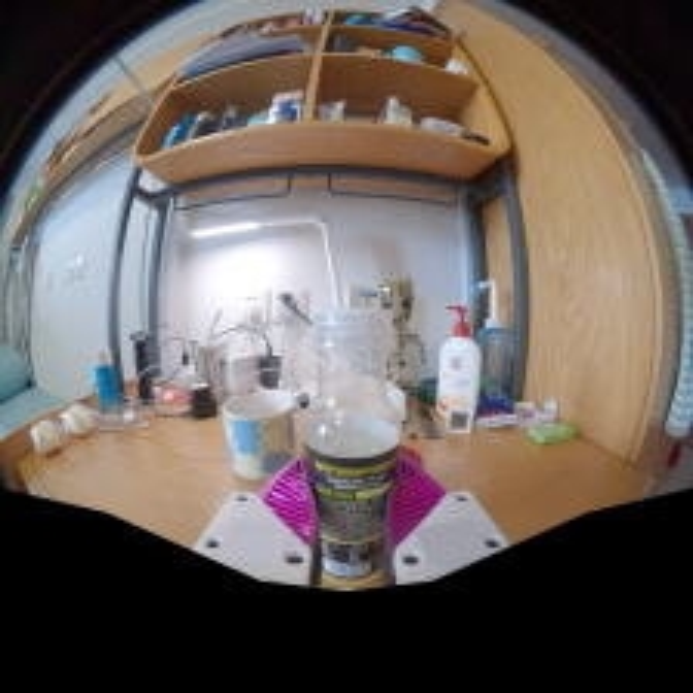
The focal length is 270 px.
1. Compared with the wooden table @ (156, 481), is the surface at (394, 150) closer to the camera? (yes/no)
no
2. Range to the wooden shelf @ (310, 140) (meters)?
0.398 meters
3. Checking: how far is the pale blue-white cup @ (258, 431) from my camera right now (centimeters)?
25.3 centimeters
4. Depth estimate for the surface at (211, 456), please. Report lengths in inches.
12.1 inches
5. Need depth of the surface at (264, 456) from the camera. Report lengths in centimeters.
25.8 centimeters
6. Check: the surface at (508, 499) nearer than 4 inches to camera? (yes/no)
no
